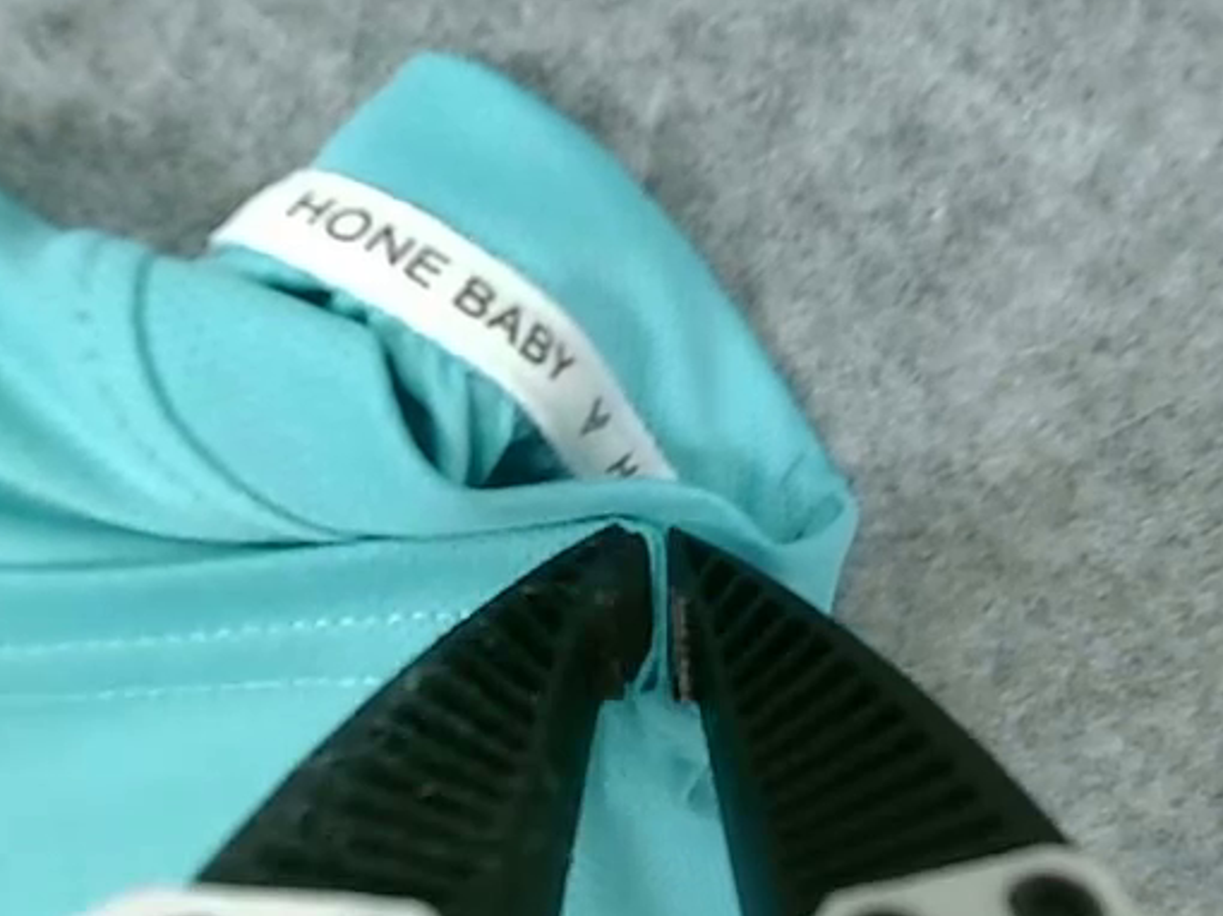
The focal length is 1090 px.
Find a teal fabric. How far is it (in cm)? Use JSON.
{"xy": [245, 490], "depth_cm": 11.7}
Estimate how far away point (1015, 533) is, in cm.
13.7
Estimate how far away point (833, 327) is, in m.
0.13
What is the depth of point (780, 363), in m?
0.13
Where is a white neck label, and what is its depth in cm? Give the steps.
Pixel: (380, 250)
Edges: (263, 193), (654, 440)
Size in the image = sqrt((654 - 263)^2 + (440 - 193)^2) = 462 px
Physical size ≈ 4.7 cm
Depth = focal length * physical size / size in the image = 1090 * 4.7 / 462 = 11.1 cm
